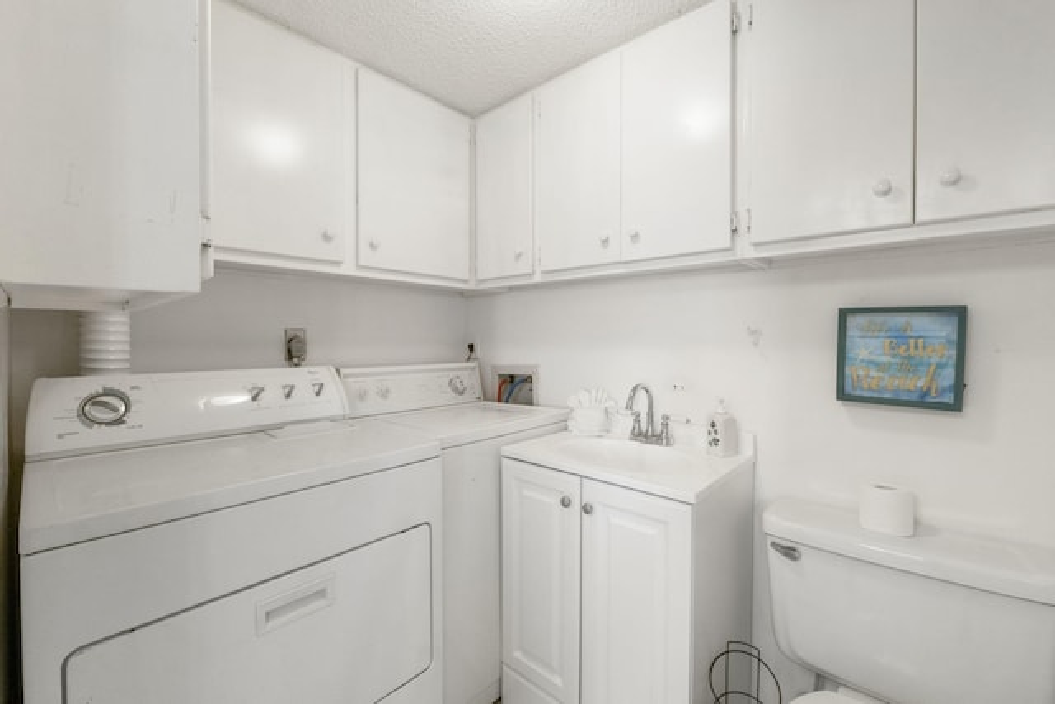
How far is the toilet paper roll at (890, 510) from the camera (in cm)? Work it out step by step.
Edge pixels: (858, 510), (916, 510)
True size ≈ 15.7 cm
Size in pixels = 916 - 858 = 58 px
Focal length ≈ 440 px
Depth = focal length * true size / size in pixels = 440 * 15.7 / 58 = 119.1 cm
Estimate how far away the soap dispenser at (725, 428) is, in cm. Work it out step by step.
Edge pixels: (723, 399), (723, 456)
True size ≈ 20.3 cm
Size in pixels = 456 - 399 = 57 px
Depth = focal length * true size / size in pixels = 440 * 20.3 / 57 = 156.7 cm
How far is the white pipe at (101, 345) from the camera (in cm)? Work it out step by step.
Edge pixels: (105, 310), (105, 374)
True size ≈ 18.9 cm
Size in pixels = 374 - 310 = 64 px
Depth = focal length * true size / size in pixels = 440 * 18.9 / 64 = 129.9 cm
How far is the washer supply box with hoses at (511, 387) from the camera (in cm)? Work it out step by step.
Edge pixels: (490, 384), (538, 384)
True size ≈ 25.3 cm
Size in pixels = 538 - 490 = 48 px
Depth = focal length * true size / size in pixels = 440 * 25.3 / 48 = 231.9 cm
